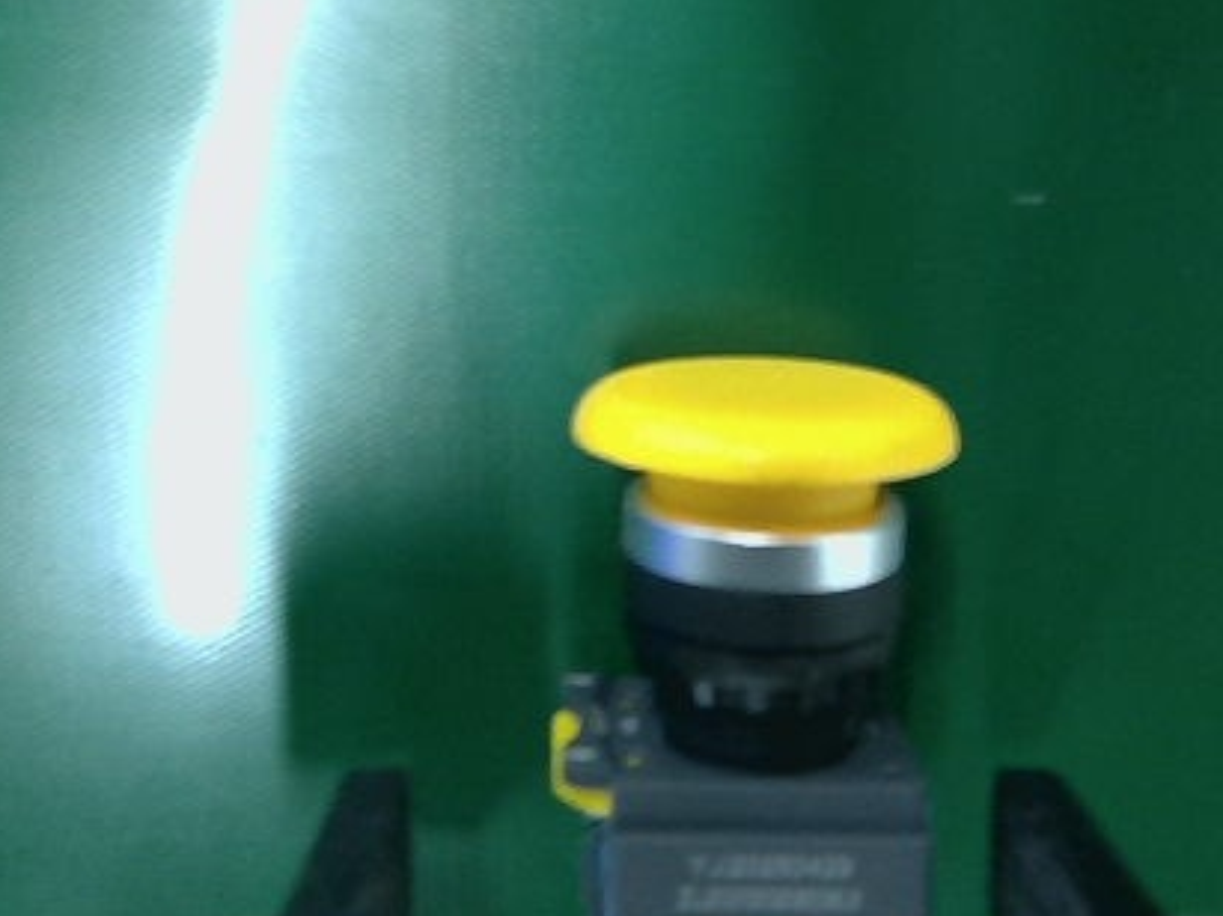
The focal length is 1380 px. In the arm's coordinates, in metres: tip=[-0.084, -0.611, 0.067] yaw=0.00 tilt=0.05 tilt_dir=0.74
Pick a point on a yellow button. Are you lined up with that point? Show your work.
Yellow button: pixel (745, 441)
Where the gripper would land: (718, 830)
Offset right in the picture: about 0.002 m
Offset up in the picture: about 0.048 m
Picture right, in the arm's axes = (cos(yaw), sin(yaw)) = (cos(0.00), sin(0.00)) = (1.000, 0.000)
Picture up, in the arm's axes = (-sin(yaw), cos(yaw)) = (0.000, 1.000)
Move = offset right * picture right + offset up * picture up = 0.002 * (1.000, 0.000) + 0.048 * (0.000, 1.000) = (0.002, 0.048) m
Target = tip + move = (-0.084, -0.611) + (0.002, 0.048) = (-0.082, -0.563) m
Length of the move = sqrt(0.002^2 + 0.048^2) = 0.048 m
Lined up (within 0.02 m)? 0.048 >= 0.02, so no
